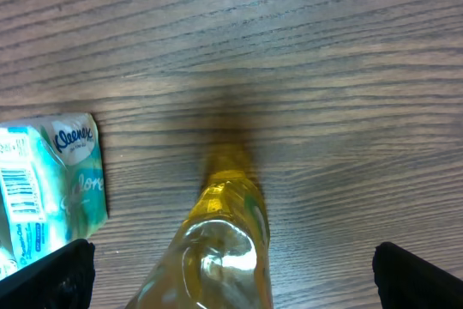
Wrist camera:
how far is the barcode @ (21, 190) off the gripper centerline, left or right?
a) right 4.1 inches b) left 4.1 inches
Answer:
b)
how far ahead of the gripper tips is the barcode @ (21, 190) along its axis
a) 0.4 inches b) 1.0 inches c) 0.7 inches d) 1.5 inches
Answer:
d)
